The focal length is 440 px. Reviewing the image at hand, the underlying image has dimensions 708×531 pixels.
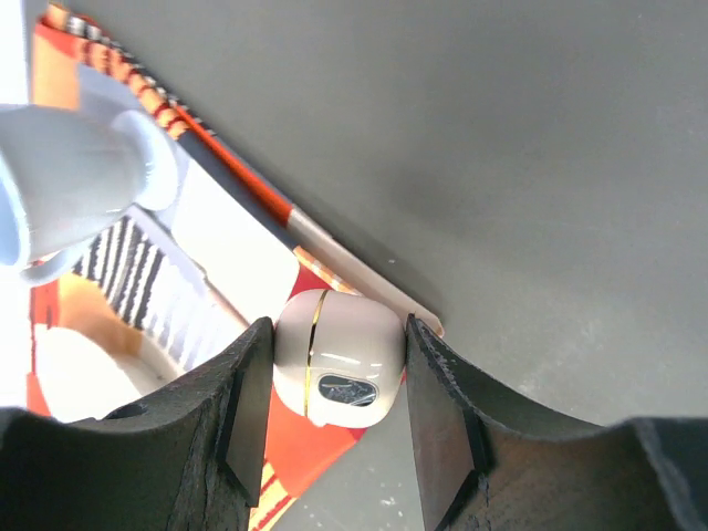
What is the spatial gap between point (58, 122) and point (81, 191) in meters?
0.035

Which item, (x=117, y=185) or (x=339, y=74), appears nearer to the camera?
(x=339, y=74)

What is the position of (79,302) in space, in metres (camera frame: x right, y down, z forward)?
(-0.241, 0.029, 0.378)

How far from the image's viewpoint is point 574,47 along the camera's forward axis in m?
0.150

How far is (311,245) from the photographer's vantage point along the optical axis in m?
0.224

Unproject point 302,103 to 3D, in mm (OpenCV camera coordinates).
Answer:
(-25, -81, 212)

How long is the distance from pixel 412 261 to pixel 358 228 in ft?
0.105

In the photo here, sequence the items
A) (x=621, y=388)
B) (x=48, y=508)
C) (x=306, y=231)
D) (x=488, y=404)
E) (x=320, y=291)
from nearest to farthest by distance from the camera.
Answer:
(x=48, y=508) < (x=488, y=404) < (x=320, y=291) < (x=621, y=388) < (x=306, y=231)

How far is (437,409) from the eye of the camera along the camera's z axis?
9.4 cm

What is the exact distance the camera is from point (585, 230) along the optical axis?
0.168 metres

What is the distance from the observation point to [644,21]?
139 mm

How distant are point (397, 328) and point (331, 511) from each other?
23.9 centimetres

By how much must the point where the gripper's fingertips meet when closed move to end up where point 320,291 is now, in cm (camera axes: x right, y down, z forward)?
(-0.8, -1.2, 0.3)

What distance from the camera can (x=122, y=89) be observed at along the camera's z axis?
0.874ft

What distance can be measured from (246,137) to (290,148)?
1.20 inches

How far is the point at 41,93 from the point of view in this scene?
299 millimetres

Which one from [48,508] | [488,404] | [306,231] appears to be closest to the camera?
[48,508]

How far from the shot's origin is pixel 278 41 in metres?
0.207

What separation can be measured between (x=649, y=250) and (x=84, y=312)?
1.353 ft

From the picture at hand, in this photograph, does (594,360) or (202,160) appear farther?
(202,160)

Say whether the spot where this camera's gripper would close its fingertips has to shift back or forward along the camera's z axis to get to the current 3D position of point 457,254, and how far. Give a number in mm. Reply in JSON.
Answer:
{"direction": "forward", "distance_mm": 50}

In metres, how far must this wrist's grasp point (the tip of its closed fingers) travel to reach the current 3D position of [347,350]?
0.013

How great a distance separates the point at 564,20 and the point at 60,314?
1.447 feet

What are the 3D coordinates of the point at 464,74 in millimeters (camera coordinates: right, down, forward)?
(44, -77, 171)

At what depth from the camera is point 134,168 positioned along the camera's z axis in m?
0.251

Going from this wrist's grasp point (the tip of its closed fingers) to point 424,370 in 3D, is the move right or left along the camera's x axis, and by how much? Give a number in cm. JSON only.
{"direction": "right", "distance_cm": 2.1}
